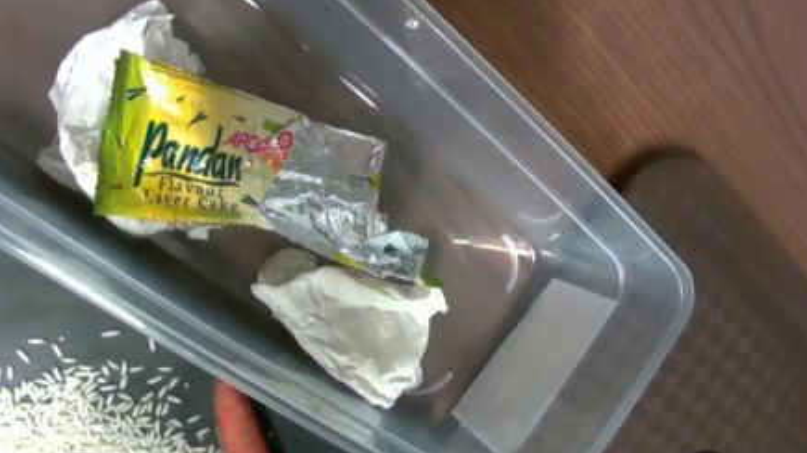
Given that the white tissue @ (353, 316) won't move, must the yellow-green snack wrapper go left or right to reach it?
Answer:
right
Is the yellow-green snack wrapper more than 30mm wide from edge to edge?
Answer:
yes
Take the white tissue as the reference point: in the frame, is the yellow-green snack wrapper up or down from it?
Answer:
up
